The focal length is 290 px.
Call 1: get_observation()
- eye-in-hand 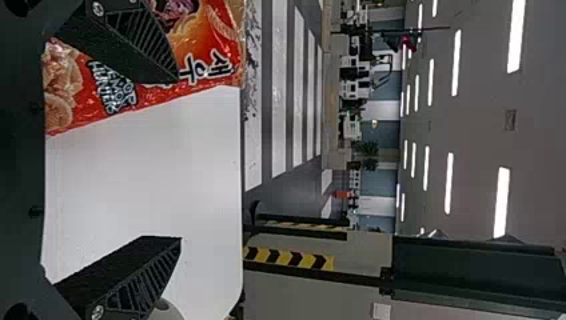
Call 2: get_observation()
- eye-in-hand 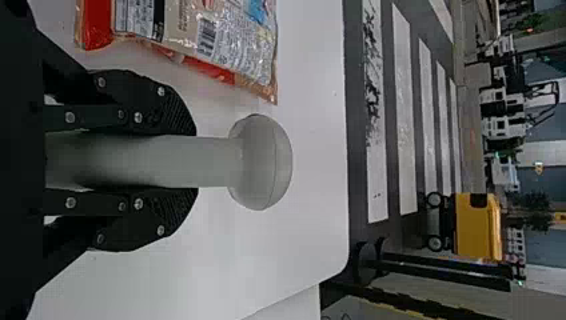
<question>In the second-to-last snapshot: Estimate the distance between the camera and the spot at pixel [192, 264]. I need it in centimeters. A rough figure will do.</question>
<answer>48 cm</answer>
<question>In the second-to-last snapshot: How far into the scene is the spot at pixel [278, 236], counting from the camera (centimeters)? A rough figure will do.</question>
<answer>285 cm</answer>
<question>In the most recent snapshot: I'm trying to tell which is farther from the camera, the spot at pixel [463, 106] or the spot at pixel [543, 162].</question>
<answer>The spot at pixel [543, 162]</answer>
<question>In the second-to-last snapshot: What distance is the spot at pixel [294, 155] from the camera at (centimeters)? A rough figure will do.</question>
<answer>412 cm</answer>
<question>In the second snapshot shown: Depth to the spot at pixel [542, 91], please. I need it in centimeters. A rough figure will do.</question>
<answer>893 cm</answer>
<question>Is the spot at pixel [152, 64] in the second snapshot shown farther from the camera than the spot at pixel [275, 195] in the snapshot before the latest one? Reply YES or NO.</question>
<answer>NO</answer>
